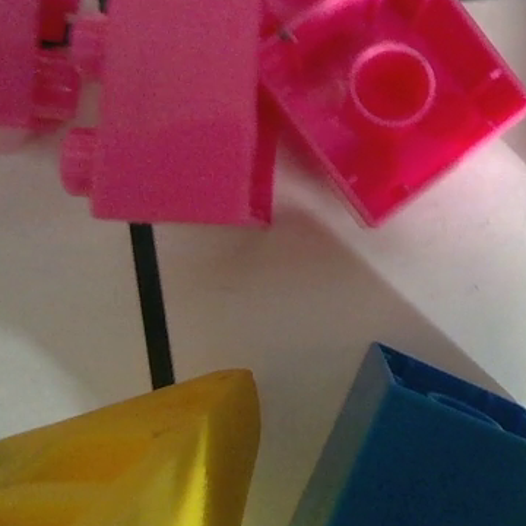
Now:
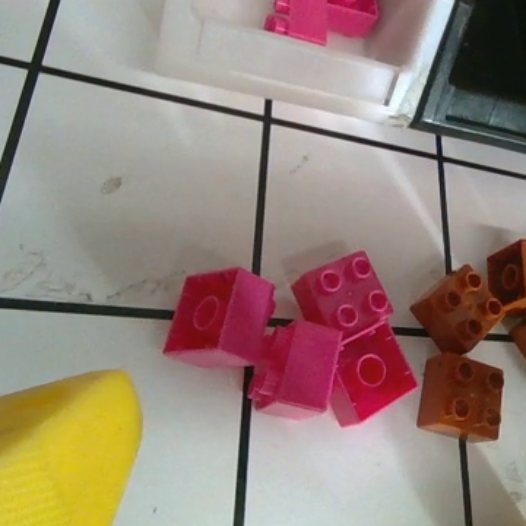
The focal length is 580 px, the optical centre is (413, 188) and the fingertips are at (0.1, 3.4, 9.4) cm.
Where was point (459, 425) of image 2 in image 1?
out of view
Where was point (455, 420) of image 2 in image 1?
out of view
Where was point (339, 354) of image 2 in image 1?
[279, 55]
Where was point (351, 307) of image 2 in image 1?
out of view
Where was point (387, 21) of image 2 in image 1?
out of view
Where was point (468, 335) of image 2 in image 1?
out of view
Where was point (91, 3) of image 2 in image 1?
out of view
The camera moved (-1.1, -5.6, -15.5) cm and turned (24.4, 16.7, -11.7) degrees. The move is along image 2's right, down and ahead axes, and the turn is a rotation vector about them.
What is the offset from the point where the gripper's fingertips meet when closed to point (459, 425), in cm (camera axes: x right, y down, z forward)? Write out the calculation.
Match in image 1: out of view, so can't triangulate
Depth by eye ≈ 24.7 cm
Right of the camera = (x - centre x) * depth / focal length = (459 - 413) * 24.7 / 580 = 2.0 cm
Down from the camera = (y - centre y) * depth / focal length = (425 - 188) * 24.7 / 580 = 10.1 cm
Offset = (right, down, depth) - fingertips = (2.0, 10.1, 24.7) - (0.1, 3.4, 9.4) = (1.9, 6.7, 15.3) cm
Between the fingers? no
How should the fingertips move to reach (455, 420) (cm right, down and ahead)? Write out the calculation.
Match in image 1: out of view, so can't triangulate
Depth by eye ≈ 24.5 cm
Right of the camera = (x - centre x) * depth / focal length = (455 - 413) * 24.5 / 580 = 1.8 cm
Down from the camera = (y - centre y) * depth / focal length = (420 - 188) * 24.5 / 580 = 9.8 cm
Offset = (right, down, depth) - fingertips = (1.8, 9.8, 24.5) - (0.1, 3.4, 9.4) = (1.7, 6.4, 15.1) cm
Between the fingers? no
